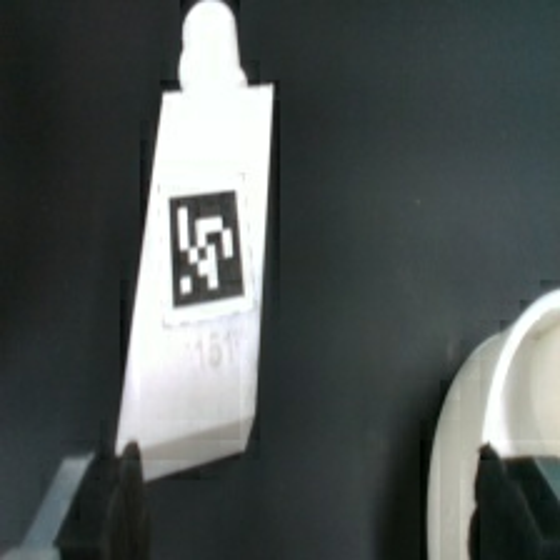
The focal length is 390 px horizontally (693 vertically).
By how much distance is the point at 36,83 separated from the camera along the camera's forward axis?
15.5 cm

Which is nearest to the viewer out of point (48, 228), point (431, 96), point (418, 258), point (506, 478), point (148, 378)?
point (506, 478)

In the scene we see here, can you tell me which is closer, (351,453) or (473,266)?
(351,453)

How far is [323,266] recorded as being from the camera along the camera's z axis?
16.0cm

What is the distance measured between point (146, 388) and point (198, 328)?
0.052 feet

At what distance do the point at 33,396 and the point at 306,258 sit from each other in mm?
99

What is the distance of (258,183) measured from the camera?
122mm

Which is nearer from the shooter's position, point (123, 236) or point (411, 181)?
point (123, 236)

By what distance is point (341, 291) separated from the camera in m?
0.158

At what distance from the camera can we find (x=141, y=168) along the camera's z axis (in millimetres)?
155

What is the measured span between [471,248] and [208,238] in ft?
0.392

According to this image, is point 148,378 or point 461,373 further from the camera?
point 461,373

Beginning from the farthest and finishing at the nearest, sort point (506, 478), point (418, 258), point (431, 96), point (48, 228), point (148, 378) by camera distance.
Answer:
point (431, 96)
point (418, 258)
point (48, 228)
point (148, 378)
point (506, 478)

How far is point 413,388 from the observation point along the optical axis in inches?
6.09

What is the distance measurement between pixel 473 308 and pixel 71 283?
158 mm

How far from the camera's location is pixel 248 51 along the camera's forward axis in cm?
17.6

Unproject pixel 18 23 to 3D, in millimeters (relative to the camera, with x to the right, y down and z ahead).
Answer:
(-107, -57, 159)

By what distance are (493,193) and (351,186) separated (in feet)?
0.226

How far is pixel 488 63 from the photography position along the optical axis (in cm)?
20.0

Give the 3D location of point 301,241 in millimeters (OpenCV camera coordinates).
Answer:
(7, -8, 160)

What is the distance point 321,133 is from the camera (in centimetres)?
17.3

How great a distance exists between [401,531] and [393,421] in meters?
0.022

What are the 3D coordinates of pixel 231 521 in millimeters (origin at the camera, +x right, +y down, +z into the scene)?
(-18, 46, 133)
